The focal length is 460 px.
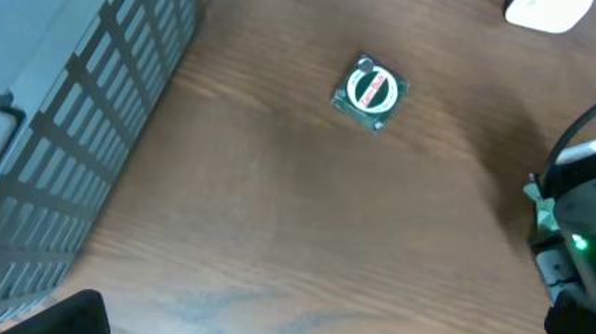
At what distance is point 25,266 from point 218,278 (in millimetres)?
180

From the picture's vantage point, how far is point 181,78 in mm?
498

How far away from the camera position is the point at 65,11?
0.727 feet

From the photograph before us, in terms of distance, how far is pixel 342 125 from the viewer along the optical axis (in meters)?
0.50

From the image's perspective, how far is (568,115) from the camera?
0.53m

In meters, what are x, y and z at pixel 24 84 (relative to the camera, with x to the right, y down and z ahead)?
(-0.123, -0.037, 0.209)

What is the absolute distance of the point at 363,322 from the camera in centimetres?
45.7

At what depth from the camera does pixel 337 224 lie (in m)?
0.48

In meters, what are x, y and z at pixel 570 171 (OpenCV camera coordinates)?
(0.208, 0.003, 0.333)

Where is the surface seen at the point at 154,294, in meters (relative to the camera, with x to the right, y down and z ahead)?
(-0.137, 0.122, 0.447)

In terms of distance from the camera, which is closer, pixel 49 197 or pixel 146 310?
pixel 49 197

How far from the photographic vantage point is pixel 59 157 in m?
0.28

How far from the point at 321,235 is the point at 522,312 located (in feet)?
0.76

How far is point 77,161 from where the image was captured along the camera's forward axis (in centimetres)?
31.8

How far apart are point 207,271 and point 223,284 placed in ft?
0.06

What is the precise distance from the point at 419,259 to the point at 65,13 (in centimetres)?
39.0

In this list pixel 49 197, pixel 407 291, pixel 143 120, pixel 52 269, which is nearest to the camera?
pixel 49 197

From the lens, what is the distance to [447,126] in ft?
1.69

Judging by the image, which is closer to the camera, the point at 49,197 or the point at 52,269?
the point at 49,197

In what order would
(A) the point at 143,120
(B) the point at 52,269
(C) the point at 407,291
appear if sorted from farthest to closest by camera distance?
(C) the point at 407,291
(A) the point at 143,120
(B) the point at 52,269

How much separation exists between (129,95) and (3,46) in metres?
0.21

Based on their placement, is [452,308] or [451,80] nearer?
[452,308]

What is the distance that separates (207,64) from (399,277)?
1.011 ft
